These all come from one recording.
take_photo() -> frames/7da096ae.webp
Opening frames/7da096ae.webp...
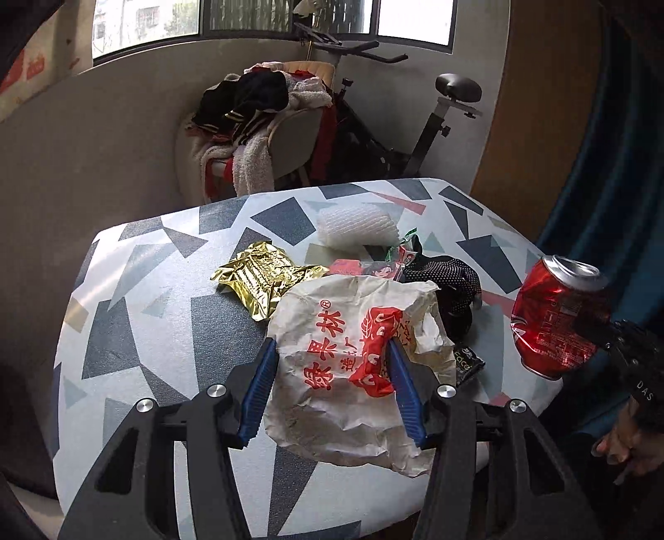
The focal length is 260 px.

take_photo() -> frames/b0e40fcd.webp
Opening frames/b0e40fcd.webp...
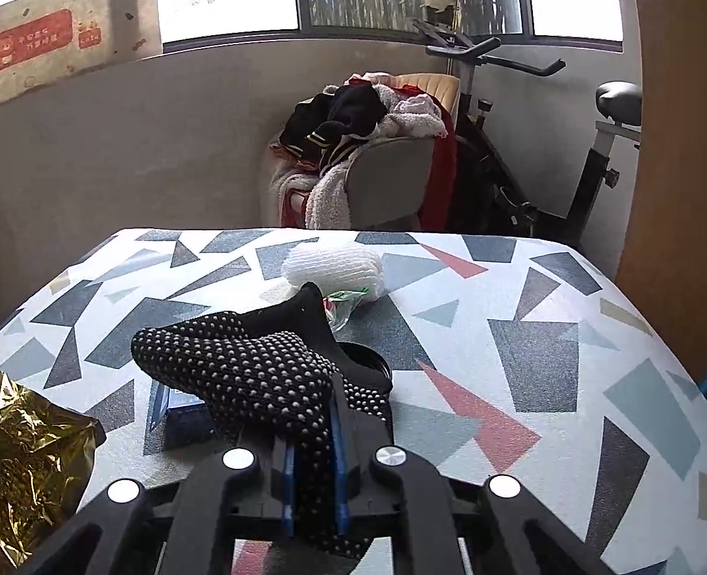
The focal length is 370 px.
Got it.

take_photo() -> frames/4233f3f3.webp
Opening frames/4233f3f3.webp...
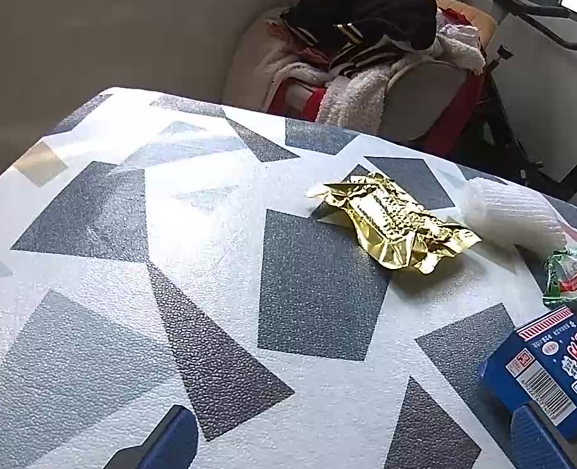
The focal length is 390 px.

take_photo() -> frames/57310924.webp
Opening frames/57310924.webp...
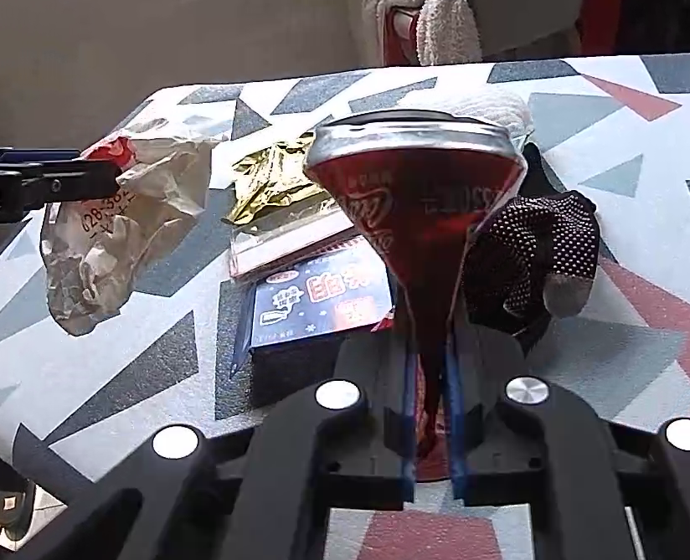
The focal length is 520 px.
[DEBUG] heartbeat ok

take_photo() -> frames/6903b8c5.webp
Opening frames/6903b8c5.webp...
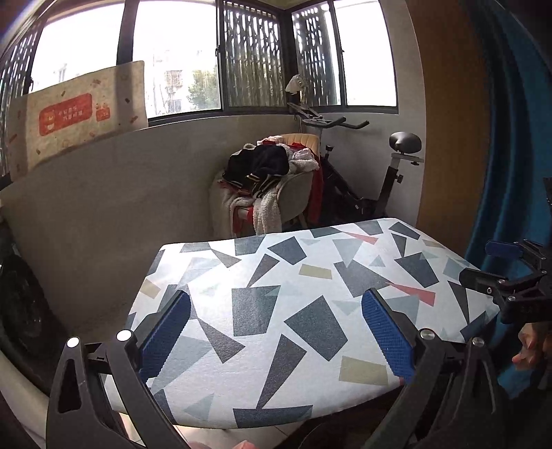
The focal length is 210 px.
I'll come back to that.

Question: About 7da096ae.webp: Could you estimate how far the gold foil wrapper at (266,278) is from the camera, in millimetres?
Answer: 314 millimeters

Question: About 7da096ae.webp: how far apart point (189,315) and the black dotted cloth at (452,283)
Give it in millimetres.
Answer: 335 millimeters

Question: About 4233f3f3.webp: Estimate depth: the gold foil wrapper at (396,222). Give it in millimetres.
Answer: 314 millimeters

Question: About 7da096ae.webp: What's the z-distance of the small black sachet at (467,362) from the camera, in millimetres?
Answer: 246 millimeters

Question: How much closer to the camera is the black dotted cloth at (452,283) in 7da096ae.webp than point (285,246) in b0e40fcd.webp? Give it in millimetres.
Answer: 316 millimeters

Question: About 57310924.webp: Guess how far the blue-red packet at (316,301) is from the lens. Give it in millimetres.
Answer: 297 millimeters

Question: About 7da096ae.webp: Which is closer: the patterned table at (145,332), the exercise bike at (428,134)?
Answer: the patterned table

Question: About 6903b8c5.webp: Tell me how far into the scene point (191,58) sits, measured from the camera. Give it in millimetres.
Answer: 1079 millimeters

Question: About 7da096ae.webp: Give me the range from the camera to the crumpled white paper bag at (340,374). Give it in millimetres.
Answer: 111 millimeters

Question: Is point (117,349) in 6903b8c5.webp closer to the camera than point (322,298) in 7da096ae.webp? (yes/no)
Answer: yes

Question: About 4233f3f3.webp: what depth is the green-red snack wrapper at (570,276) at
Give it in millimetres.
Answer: 306 millimeters

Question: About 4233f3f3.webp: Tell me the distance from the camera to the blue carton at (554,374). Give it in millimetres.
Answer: 180 millimeters

